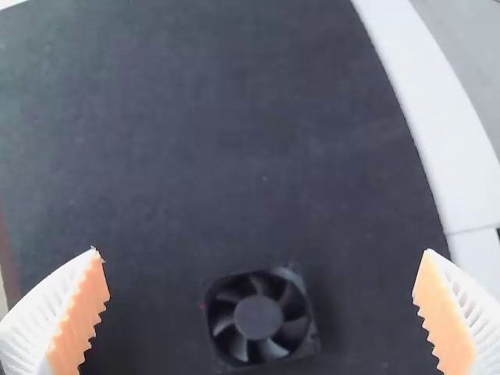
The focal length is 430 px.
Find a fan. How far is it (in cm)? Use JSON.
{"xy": [258, 316], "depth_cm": 37.0}
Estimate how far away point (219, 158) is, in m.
0.488
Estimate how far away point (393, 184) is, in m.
0.469
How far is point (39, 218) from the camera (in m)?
0.450
